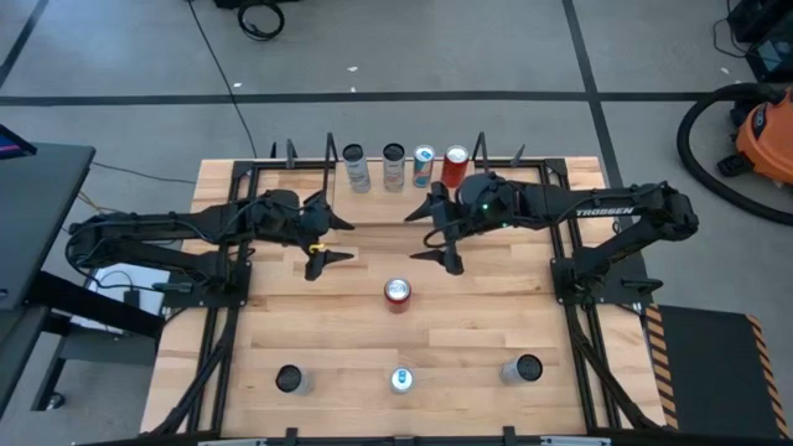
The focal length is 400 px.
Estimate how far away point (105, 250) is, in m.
0.69
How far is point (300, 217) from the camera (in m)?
0.79
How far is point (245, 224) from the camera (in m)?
0.74
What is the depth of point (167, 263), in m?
0.82
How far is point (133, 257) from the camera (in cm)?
76.2
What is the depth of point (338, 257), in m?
0.81
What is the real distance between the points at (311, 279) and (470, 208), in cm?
34.1
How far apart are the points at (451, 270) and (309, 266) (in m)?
0.28
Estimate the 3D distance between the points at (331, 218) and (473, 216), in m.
0.30
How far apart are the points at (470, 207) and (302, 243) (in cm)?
33.7
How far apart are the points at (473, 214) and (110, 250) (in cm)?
64.9
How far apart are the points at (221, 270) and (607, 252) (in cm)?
86.0
